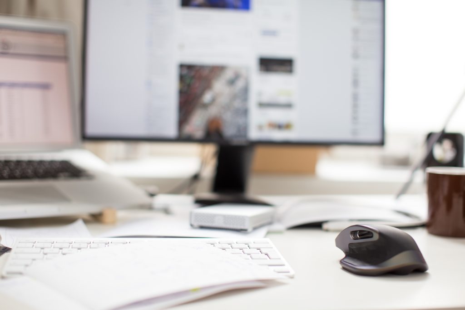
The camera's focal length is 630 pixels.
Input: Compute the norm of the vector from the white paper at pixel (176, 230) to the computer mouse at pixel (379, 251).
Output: Around 26.4 cm
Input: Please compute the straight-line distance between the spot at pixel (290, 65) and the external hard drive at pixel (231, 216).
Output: Around 30.1 cm
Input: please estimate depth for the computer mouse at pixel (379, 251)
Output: Around 64.6 cm
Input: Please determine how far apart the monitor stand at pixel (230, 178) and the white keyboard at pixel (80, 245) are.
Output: Around 39.8 cm
